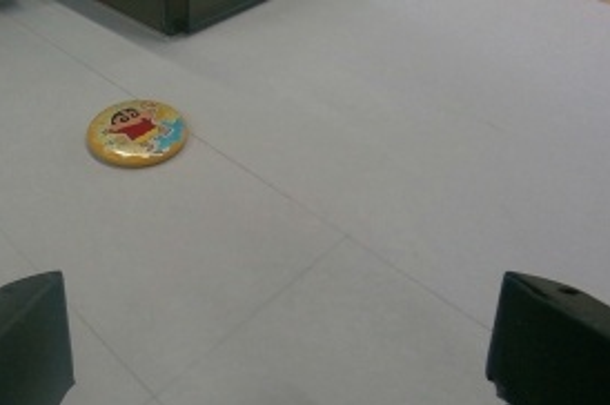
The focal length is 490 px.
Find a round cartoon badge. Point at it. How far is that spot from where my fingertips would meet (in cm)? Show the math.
Where the fingertips would meet: pixel (273, 294), depth ≈ 11.2 cm
Round cartoon badge: pixel (139, 127), depth ≈ 21.3 cm
Forward = object depth − fingertip depth = 21.3 − 11.2 = 10.1 cm
Right of the fingertips ≈ -5.1 cm
Down from the fingertips ≈ -6.7 cm
Total distance = √(forward² + right² + down²) = √(10.1² + (-5.1)² + (-6.7)²) = 13.1 cm
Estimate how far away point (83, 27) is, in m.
0.285
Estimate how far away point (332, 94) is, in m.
0.246
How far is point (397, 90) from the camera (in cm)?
25.0
